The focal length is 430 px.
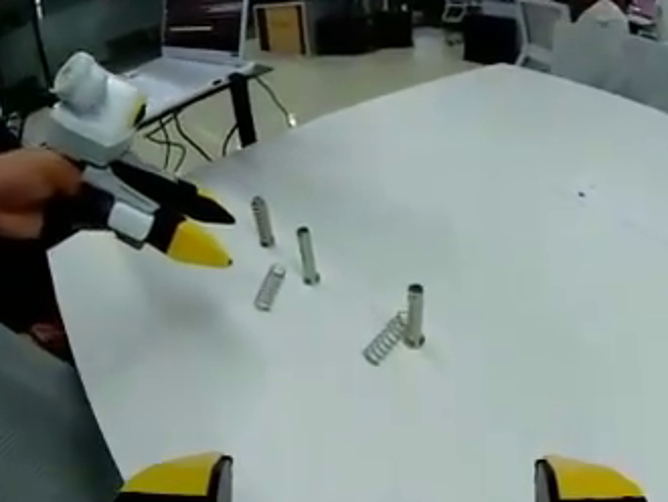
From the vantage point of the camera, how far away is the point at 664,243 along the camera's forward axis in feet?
1.292

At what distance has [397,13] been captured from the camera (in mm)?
4604

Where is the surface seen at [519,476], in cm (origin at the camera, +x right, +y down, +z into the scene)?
(11.8, 14.5, 23.0)

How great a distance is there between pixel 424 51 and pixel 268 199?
4.882m

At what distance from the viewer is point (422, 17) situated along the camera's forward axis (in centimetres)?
490.4

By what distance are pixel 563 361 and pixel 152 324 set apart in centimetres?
37.2

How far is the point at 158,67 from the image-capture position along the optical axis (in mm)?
706

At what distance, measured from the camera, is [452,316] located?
1.159 feet

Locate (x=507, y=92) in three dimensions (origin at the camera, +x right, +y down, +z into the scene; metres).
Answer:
(0.381, -0.365, 0.863)

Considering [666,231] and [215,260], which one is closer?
[215,260]

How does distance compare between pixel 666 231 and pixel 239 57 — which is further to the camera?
pixel 239 57

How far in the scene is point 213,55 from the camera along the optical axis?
61.4cm

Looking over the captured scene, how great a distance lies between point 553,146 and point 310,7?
15.626 ft

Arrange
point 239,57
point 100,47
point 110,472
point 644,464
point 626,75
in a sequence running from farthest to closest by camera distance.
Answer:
point 100,47
point 626,75
point 239,57
point 110,472
point 644,464

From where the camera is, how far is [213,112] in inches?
137.56

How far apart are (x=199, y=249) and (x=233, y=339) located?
0.096m

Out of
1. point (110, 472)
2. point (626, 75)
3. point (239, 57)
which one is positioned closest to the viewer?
point (110, 472)

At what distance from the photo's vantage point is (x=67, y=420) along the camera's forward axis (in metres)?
0.301

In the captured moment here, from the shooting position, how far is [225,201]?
0.566m

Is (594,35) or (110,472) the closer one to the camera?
(110,472)

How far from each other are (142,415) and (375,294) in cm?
23.1

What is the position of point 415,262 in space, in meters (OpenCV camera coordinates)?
(0.081, 0.011, 0.417)

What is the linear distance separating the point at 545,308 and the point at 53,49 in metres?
6.117
